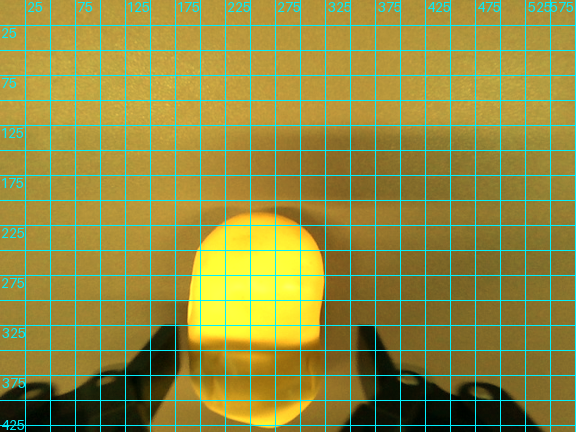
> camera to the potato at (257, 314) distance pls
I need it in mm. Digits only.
127
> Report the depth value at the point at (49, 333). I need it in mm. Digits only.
170
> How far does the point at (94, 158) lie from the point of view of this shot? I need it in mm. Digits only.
151
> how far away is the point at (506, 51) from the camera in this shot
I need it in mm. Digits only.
144
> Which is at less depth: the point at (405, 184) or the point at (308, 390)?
point at (308, 390)
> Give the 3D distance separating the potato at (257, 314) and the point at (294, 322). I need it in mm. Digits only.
14
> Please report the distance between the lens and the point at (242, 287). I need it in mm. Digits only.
125
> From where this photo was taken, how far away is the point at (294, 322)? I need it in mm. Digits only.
130
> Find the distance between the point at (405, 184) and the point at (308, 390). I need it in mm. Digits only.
96
